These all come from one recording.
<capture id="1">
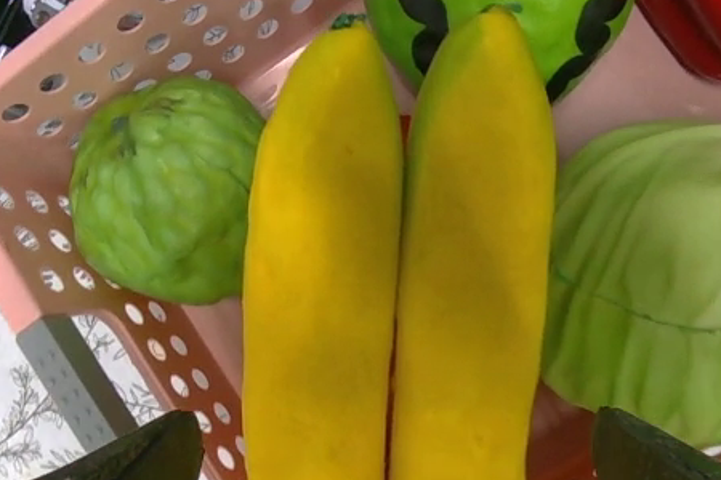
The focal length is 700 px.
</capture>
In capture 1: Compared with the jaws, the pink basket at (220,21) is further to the left in the image.
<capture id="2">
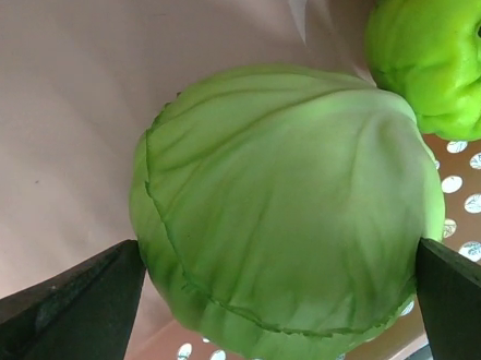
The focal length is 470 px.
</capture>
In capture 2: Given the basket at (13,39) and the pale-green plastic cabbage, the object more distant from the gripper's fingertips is the basket.
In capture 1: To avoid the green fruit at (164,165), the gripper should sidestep right.
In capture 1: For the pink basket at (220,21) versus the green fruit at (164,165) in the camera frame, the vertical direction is up.
